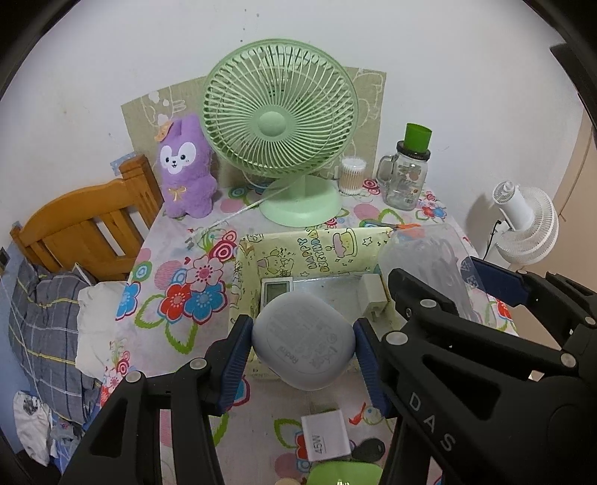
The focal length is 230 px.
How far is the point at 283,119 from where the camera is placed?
0.785ft

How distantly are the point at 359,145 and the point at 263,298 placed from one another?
42.4 centimetres

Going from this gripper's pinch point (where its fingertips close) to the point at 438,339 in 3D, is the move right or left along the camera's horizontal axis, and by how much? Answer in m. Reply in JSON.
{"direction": "right", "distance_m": 0.051}

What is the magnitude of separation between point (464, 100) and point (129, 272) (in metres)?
1.183

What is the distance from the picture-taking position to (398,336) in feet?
0.229

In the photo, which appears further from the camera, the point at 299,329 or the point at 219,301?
the point at 219,301

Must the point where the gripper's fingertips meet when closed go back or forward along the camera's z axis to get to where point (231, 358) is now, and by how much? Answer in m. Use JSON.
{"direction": "back", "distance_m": 0.047}

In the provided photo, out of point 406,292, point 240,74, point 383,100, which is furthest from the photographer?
point 383,100

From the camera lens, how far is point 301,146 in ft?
0.900

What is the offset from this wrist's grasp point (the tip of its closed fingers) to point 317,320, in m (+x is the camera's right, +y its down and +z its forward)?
(0.008, -0.005, -0.021)

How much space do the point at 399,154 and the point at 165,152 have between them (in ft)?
1.568

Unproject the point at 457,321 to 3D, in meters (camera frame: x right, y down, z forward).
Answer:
(0.056, 0.022, 0.067)

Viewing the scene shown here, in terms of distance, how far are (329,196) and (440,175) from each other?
1.288 feet

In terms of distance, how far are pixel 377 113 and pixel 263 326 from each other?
1.726ft

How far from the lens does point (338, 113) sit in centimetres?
24.2

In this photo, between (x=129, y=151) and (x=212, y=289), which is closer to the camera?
(x=212, y=289)

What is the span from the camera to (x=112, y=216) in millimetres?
492

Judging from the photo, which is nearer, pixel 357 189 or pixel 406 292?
pixel 406 292

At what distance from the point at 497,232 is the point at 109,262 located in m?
1.359

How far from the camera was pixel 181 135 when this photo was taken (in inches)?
14.81

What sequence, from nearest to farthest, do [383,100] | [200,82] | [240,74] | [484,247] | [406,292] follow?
[406,292], [240,74], [200,82], [383,100], [484,247]

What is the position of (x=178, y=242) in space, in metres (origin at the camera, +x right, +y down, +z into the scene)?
(-0.246, -0.037, 0.414)

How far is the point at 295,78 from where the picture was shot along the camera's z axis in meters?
0.198

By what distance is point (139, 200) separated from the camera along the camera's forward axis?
1.544 feet

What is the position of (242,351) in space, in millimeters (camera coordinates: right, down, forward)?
(-27, 41, 96)

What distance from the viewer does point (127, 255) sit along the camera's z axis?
24.41 inches

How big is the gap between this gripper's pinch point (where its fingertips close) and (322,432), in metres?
0.161
